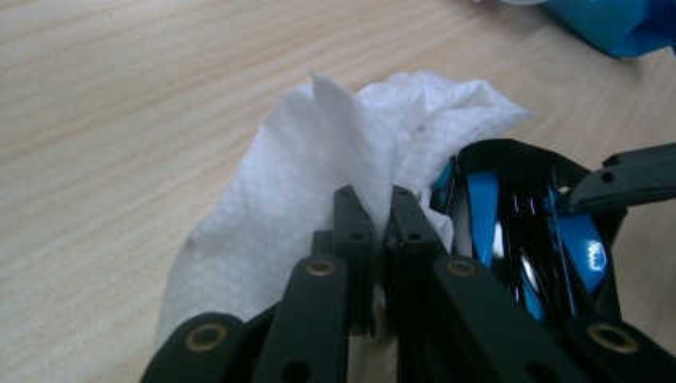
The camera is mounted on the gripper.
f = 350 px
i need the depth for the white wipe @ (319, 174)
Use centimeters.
approximately 10.0cm
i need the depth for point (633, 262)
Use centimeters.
approximately 15.6cm
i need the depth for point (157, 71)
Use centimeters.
approximately 11.4cm
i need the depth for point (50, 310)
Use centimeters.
approximately 8.4cm
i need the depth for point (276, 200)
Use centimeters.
approximately 9.7cm
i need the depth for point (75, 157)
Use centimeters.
approximately 9.8cm
